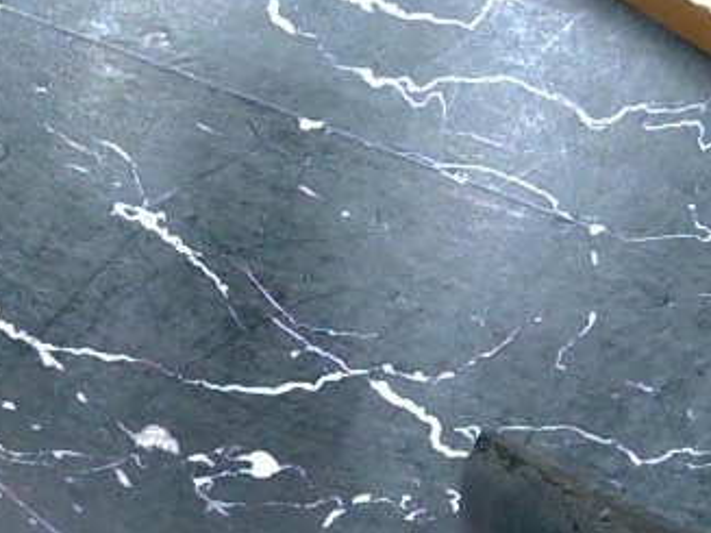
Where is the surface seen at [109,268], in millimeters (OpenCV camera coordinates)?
(-48, 0, 178)

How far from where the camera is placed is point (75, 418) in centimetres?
18.2

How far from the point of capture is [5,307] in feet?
0.577

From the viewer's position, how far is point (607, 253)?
193 mm

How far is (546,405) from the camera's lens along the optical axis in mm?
198

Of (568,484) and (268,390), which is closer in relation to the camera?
(568,484)

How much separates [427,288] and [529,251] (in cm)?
2.1

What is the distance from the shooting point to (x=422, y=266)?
0.616ft

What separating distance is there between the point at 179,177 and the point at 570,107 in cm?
7.4

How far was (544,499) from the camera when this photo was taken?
12.0cm

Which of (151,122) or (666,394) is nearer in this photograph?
(151,122)

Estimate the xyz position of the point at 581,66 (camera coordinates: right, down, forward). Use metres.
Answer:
(0.040, -0.036, 0.185)

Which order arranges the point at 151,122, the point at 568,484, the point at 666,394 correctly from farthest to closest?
the point at 666,394
the point at 151,122
the point at 568,484

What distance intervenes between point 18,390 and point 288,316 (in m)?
0.056

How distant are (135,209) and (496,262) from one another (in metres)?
0.070

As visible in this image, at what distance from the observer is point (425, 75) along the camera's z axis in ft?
0.593

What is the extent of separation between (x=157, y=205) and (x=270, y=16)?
0.132 ft

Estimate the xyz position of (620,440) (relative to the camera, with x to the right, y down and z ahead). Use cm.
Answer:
(5.3, 3.6, 20.2)

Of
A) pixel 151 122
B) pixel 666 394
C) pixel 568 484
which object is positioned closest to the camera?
pixel 568 484

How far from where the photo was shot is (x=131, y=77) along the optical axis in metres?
0.172

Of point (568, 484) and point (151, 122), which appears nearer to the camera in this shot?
point (568, 484)

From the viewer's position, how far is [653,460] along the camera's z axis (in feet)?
0.669

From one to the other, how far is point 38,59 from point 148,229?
0.037 m
